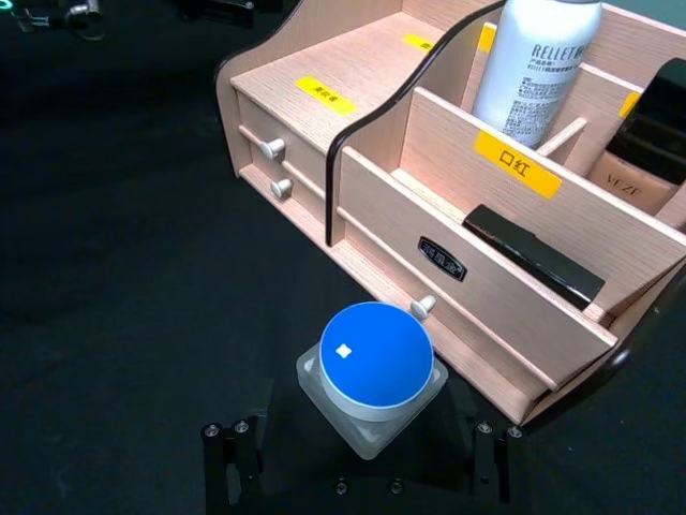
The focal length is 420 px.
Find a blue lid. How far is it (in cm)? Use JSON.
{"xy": [375, 348], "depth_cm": 19.9}
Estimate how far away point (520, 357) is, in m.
0.210
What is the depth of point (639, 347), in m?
0.158
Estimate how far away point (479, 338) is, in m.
0.236
